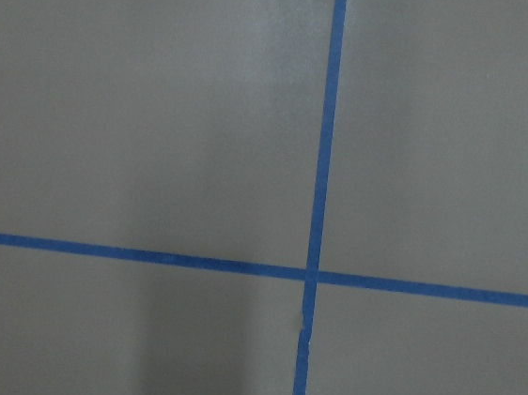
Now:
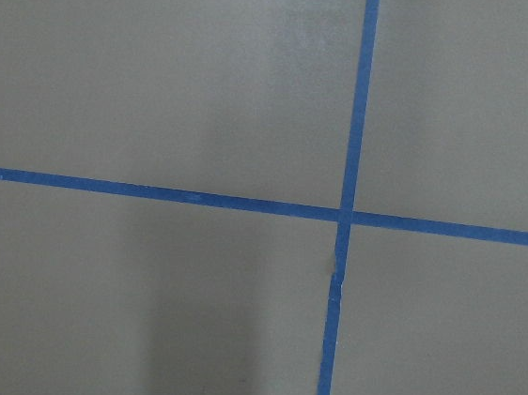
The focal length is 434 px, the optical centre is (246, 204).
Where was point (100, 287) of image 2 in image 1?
[79, 346]
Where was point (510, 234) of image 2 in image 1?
[465, 291]
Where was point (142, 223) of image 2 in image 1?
[118, 284]
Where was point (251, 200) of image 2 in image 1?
[222, 260]
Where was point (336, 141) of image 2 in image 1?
[302, 204]
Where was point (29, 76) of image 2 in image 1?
[10, 143]
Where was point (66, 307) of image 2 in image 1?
[45, 366]
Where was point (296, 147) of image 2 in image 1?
[264, 210]
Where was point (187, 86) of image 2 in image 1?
[161, 153]
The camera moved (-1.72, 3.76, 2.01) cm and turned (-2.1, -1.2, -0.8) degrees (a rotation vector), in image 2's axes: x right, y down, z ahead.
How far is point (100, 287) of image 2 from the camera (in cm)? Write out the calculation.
In image 1: (79, 346)
Lens distortion: small
Corrected for the turn = (79, 346) rotated by (2.1, 1.2, 0.8) degrees = (89, 325)
Disparity in y = 325 − 287 = 38 px
Pixels from centre = 325 − 204 = 121 px
Depth = (focal length × move down − pixels from centre × move ahead) ÷ disparity = (434 × 3.76 − 121 × 2.01) ÷ 38 = (1631.84 − 243.21) ÷ 38 = 1388.63 ÷ 38 = 36.5 cm
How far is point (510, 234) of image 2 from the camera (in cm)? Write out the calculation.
In image 1: (465, 291)
Lens distortion: small
Corrected for the turn = (465, 291) rotated by (2.1, 1.2, 0.8) degrees = (474, 279)
Disparity in y = 279 − 234 = 45 px
Pixels from centre = 279 − 204 = 75 px
Depth = (focal length × move down − pixels from centre × move ahead) ÷ disparity = (434 × 3.76 − 75 × 2.01) ÷ 45 = (1631.84 − 150.75) ÷ 45 = 1481.09 ÷ 45 = 32.9 cm
